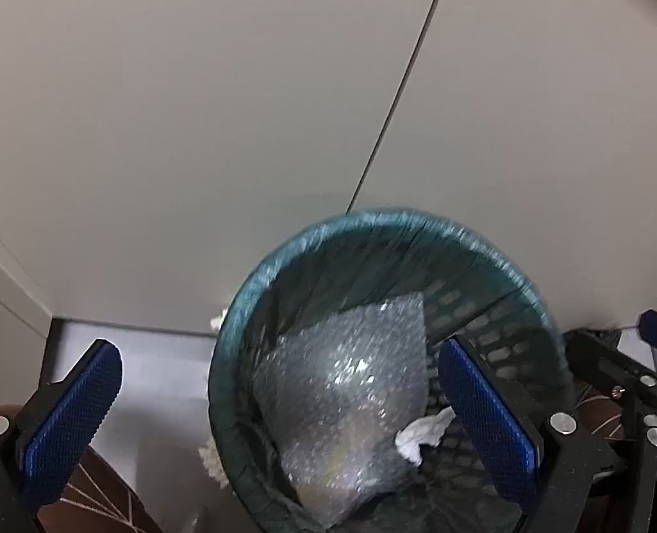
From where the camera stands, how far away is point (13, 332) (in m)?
0.447

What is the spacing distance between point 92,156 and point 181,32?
135mm

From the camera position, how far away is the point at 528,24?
177 mm

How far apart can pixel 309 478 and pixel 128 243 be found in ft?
0.993

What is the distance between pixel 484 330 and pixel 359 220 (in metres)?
0.169

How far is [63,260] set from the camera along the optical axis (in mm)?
394

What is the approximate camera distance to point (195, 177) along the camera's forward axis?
0.287m

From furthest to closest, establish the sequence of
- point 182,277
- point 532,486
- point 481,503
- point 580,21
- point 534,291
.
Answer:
point 182,277, point 534,291, point 481,503, point 580,21, point 532,486

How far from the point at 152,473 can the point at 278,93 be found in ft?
1.864

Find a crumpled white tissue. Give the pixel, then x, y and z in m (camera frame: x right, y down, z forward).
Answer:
[422, 437], at (0.101, 0.178, 0.375)

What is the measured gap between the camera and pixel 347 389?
1.269 feet

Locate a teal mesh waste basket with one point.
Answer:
(383,223)

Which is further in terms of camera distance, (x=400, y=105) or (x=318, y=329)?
(x=318, y=329)

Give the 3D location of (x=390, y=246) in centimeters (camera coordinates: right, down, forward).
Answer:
(5.3, -1.6, 33.6)

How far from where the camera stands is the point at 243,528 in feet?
1.651

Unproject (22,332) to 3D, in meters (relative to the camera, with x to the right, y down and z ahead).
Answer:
(-0.467, 0.114, 0.469)

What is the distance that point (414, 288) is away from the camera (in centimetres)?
37.9

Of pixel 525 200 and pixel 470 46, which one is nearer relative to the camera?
pixel 470 46

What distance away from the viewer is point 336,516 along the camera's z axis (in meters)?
0.337
